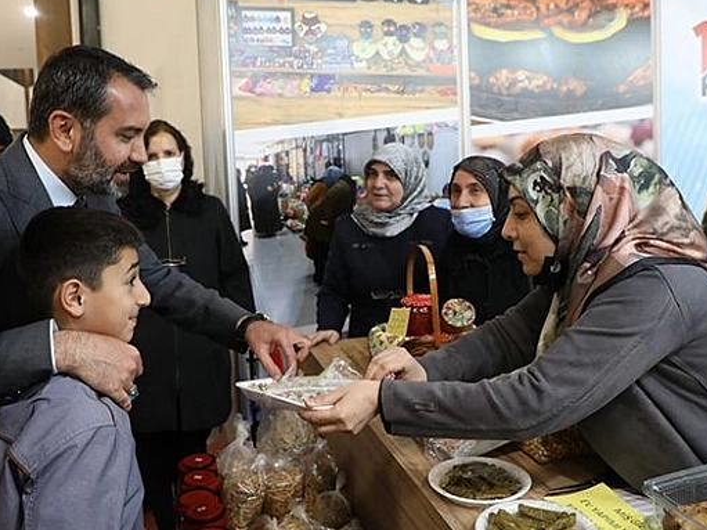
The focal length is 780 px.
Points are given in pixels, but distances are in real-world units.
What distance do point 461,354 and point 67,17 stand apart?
9.45 ft

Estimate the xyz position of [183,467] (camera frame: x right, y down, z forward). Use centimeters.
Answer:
(-41, 48, 184)

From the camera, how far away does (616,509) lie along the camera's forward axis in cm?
123

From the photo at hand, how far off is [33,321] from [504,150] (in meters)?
2.51

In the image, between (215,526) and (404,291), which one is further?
(404,291)

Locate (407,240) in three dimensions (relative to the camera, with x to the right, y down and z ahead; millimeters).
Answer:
(192, -89, 2766)

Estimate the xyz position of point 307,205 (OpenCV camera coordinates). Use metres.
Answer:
(-0.19, -0.25, 3.24)

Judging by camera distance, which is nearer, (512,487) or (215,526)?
(512,487)

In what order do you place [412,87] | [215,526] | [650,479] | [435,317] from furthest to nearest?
[412,87] → [435,317] → [215,526] → [650,479]

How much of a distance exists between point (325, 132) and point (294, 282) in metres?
0.65

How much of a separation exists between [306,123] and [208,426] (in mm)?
1264

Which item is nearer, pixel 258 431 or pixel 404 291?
pixel 258 431

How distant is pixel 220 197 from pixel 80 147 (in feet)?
5.85

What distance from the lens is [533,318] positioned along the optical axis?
1.67 m

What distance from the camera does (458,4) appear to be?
10.9ft

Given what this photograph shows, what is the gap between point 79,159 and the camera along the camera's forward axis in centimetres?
146

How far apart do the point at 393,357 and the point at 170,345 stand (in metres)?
1.40

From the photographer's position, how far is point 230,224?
286cm

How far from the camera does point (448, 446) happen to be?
57.9 inches

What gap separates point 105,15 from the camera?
3379 millimetres

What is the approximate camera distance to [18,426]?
1198 millimetres

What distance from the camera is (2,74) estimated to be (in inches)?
357

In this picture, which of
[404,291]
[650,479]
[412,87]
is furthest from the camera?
[412,87]
